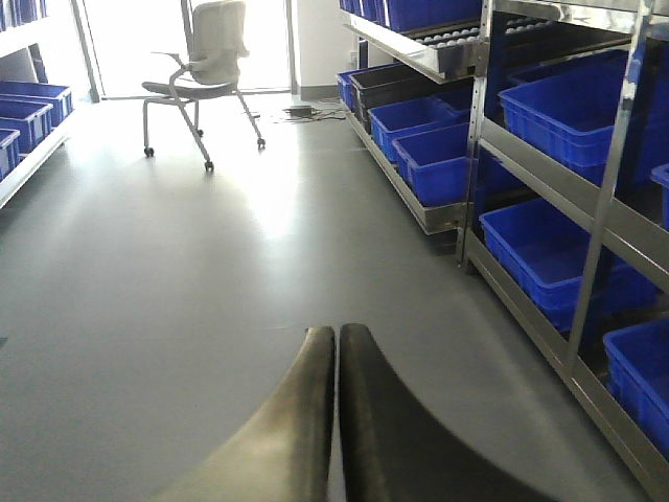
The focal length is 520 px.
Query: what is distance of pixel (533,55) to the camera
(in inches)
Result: 64.0 inches
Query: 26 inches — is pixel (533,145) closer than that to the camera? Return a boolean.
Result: false
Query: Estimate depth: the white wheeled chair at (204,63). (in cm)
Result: 276.5 centimeters
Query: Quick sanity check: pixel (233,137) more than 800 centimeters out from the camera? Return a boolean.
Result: false
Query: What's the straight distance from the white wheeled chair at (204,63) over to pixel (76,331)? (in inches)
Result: 65.3 inches
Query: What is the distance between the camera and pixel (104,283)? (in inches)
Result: 74.2 inches
